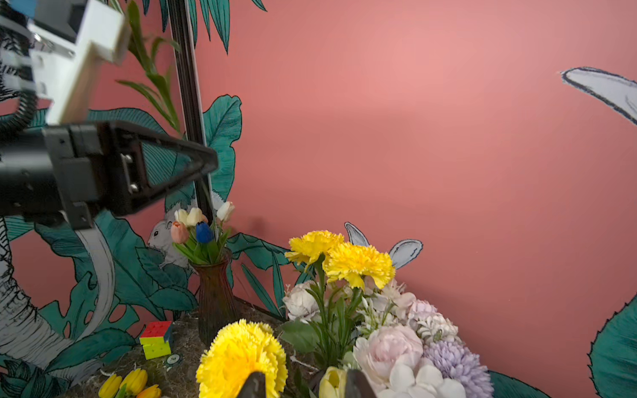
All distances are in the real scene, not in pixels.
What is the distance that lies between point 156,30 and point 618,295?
1.013 meters

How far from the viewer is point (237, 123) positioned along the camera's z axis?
74.5cm

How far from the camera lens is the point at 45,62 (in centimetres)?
19.0

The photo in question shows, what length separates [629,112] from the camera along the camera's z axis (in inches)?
15.98

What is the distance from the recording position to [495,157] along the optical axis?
487 mm

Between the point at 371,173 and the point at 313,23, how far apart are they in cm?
30.1

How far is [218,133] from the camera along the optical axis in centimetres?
78.5

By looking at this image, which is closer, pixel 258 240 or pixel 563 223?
pixel 563 223

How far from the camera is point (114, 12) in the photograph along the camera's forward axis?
19.2cm

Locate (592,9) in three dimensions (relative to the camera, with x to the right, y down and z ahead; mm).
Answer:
(352, -226, 407)

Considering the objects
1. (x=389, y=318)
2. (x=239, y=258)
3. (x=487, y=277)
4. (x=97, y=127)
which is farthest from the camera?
(x=239, y=258)

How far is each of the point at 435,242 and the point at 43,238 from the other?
2.539 ft

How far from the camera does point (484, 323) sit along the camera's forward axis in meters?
0.540

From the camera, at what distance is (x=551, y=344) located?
0.492 meters

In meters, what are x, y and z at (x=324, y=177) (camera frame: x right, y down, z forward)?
(0.011, -0.042, 0.650)

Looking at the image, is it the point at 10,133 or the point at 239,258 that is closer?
the point at 10,133

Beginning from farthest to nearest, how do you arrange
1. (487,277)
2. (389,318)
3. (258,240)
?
1. (258,240)
2. (487,277)
3. (389,318)

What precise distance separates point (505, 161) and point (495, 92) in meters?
0.102

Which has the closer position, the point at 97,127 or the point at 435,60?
the point at 97,127

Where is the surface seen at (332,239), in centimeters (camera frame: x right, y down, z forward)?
(1.5, 4.5, 33.1)

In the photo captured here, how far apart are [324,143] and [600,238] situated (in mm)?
473

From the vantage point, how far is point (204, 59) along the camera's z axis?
753 millimetres

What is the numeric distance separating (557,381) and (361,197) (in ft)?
1.481
